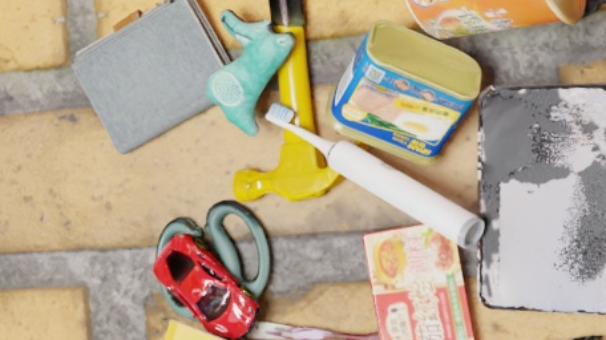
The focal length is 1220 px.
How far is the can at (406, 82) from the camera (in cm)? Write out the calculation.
Edge pixels: (346, 67), (462, 119)
Real size ≈ 10.0 cm
Size in the image = √((462 - 346)² + (119 - 67)²) = 127 px
Depth = focal length · real size / size in the image = 1220 · 10.0 / 127 = 96.1 cm
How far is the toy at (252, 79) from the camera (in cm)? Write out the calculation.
Edge pixels: (267, 21), (226, 118)
Real size ≈ 8.8 cm
Size in the image = √((267 - 226)² + (118 - 21)²) = 105 px
Depth = focal length · real size / size in the image = 1220 · 8.8 / 105 = 102.2 cm
